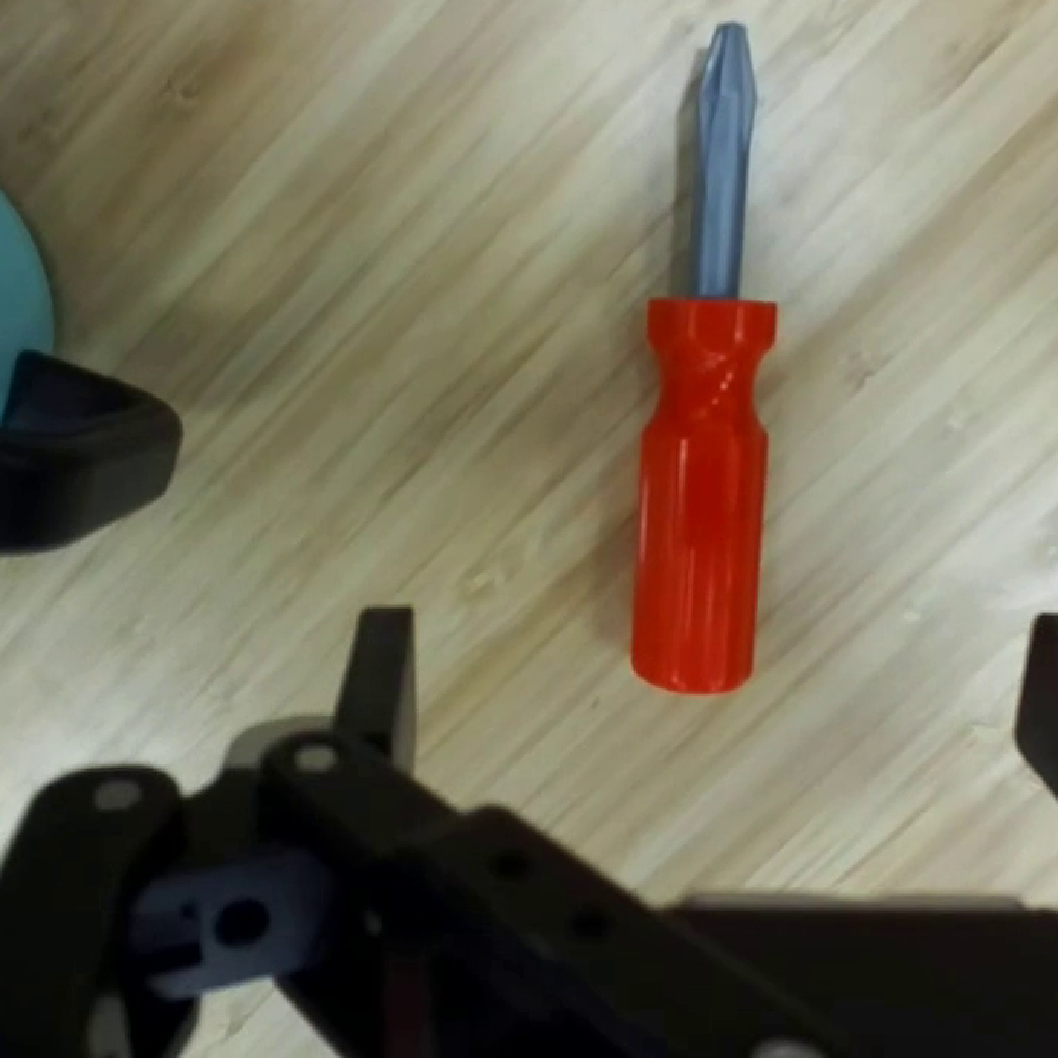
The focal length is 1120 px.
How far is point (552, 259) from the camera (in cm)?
23.0
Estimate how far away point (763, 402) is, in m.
0.235
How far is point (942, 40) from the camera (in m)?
0.221
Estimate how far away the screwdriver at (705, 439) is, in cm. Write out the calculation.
Physical size ≈ 13.0 cm
Edges: (691, 695), (728, 23)
Size in the image = √((728 − 691)² + (695 − 23)²) = 673 px
Distance from the camera = focal length × physical size / size in the image = 1120 × 13.0 / 673 = 21.6 cm
